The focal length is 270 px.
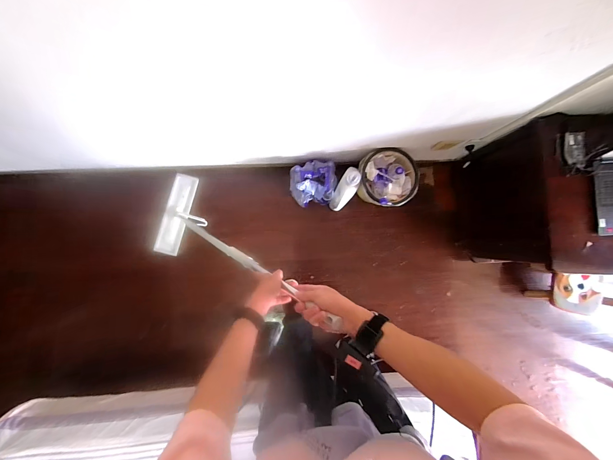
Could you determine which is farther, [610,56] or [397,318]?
[397,318]

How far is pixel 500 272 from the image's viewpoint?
1.50 meters

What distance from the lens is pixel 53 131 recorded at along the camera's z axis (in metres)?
1.45

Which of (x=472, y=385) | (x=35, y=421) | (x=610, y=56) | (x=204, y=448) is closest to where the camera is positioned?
(x=204, y=448)

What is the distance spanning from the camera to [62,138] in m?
1.49

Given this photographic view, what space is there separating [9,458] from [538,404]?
2383 millimetres

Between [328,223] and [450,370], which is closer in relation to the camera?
[450,370]

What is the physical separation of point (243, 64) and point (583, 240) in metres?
1.55

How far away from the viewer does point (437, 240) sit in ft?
5.00

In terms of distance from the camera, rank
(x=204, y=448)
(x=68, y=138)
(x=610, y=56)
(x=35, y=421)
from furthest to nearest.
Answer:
1. (x=68, y=138)
2. (x=35, y=421)
3. (x=610, y=56)
4. (x=204, y=448)

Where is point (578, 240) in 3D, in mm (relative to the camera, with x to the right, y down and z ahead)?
(902, 35, 899)

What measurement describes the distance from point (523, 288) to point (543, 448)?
1.44 m

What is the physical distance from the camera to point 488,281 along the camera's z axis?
1573 mm

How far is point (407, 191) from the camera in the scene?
1.18m

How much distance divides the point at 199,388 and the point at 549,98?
111.9cm

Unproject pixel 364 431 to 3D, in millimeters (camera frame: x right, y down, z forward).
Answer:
(96, 335, 452)

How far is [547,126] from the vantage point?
0.92 m

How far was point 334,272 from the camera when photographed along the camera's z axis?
151.5 cm

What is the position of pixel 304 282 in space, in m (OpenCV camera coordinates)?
(-0.012, 0.259, 1.353)

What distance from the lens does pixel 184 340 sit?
5.649 feet

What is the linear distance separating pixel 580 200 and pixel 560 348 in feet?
4.50

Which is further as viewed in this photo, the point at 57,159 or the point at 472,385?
the point at 57,159

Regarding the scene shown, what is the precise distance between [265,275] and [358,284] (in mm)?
951
